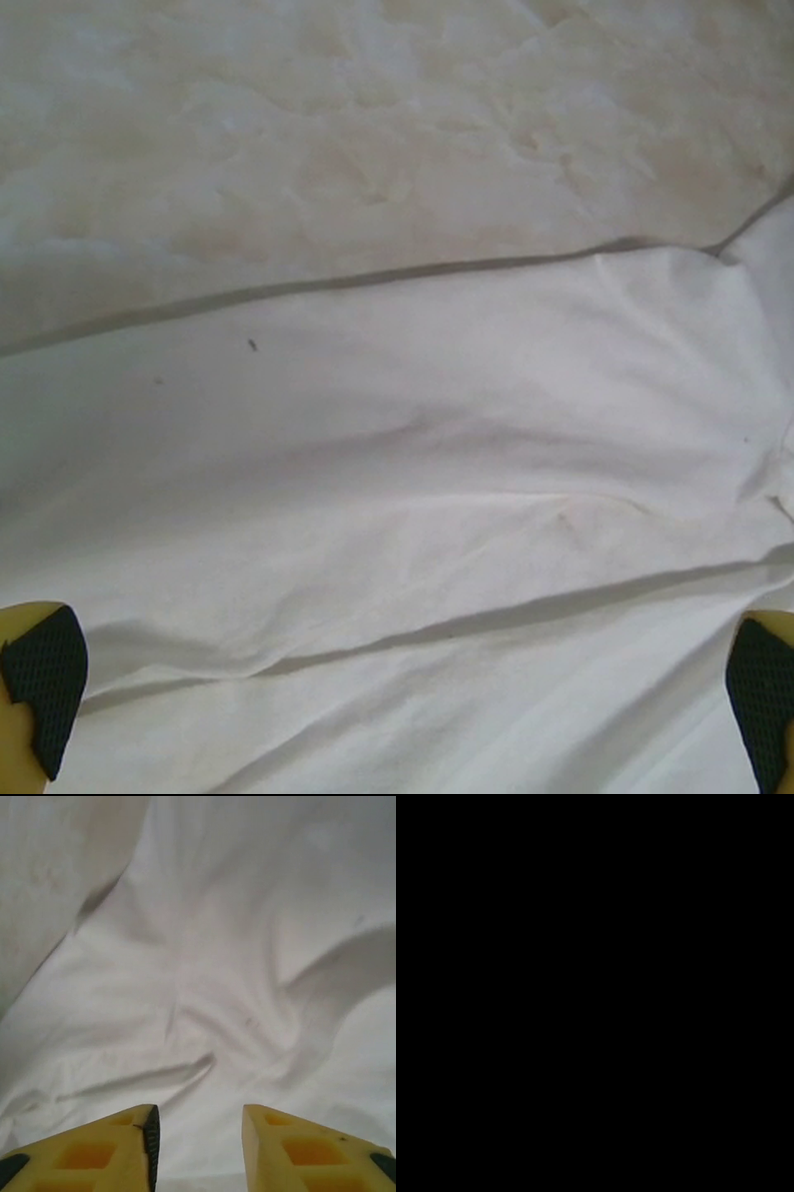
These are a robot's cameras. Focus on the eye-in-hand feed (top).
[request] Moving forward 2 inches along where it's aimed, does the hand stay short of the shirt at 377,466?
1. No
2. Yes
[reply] 2.
